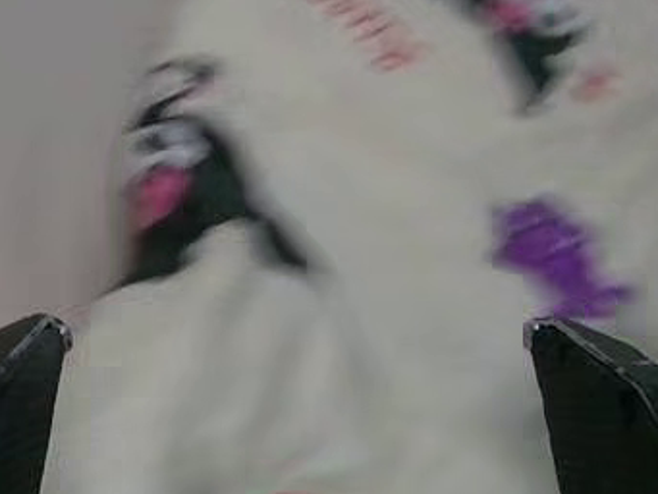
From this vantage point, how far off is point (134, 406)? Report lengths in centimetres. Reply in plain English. Along the camera's viewing axis, point (134, 406) is 33.2cm out.
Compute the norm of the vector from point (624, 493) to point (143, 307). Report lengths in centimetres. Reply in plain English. The actual distance between point (624, 493) and point (143, 307) is close to 29.7cm.
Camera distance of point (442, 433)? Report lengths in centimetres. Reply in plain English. From the viewpoint of this photo, point (442, 433) is 42.2cm away.
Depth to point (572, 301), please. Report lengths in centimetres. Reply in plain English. Point (572, 301) sits 54.6cm from the camera.
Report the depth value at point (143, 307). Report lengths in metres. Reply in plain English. Along the camera's viewing axis, point (143, 307) is 0.362m out.
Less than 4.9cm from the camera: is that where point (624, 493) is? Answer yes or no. No.
